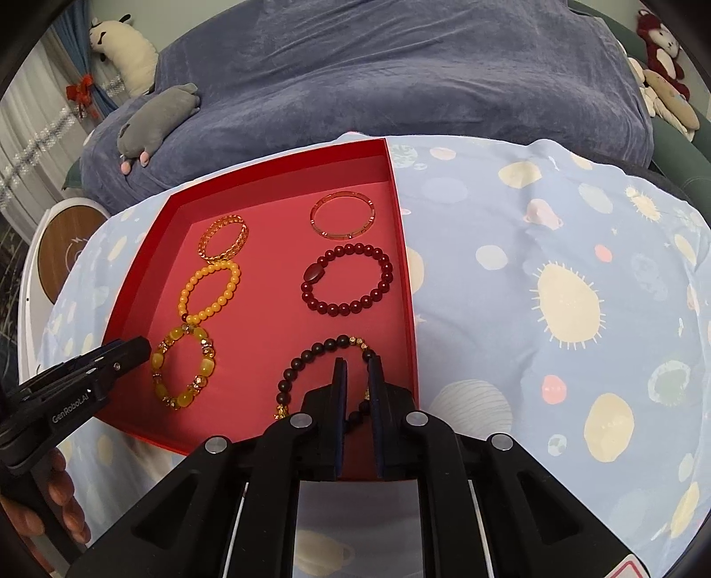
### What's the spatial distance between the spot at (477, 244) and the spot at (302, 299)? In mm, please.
roughly 136 millimetres

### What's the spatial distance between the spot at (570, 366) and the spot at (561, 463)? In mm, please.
roughly 61 millimetres

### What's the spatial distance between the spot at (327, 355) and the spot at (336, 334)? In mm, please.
roughly 15 millimetres

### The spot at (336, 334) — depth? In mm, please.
roughly 175 millimetres

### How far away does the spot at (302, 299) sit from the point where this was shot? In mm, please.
roughly 194 millimetres

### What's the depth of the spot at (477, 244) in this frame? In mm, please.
roughly 192 millimetres

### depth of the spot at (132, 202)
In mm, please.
roughly 793 millimetres

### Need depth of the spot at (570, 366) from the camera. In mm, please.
roughly 131 millimetres

